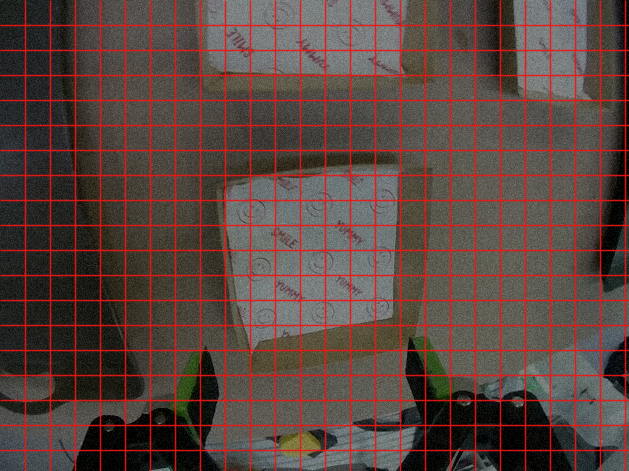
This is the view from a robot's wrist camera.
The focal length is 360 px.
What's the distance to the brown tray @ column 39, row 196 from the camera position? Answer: 18.9cm
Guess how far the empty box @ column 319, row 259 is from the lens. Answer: 25.4cm
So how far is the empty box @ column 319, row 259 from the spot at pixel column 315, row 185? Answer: 5.5cm
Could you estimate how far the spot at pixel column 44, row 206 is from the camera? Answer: 19.2cm
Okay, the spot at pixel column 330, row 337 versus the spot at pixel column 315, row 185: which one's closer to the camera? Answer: the spot at pixel column 315, row 185
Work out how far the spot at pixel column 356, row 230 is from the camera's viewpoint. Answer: 25.1cm
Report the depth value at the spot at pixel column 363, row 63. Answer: 20.2cm
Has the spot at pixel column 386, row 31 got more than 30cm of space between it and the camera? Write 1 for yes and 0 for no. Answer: 0
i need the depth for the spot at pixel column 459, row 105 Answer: 22.8cm
